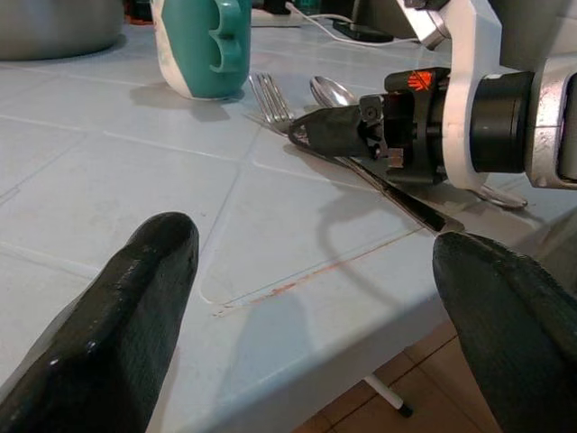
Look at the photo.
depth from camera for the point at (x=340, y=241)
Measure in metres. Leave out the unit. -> 0.171
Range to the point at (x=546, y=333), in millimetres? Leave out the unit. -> 61
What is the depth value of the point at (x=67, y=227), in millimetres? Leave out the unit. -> 164
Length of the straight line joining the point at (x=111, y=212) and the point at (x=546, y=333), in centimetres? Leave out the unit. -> 17.5
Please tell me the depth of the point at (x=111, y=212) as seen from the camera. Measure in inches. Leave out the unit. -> 6.9
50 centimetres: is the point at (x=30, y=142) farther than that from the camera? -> nope
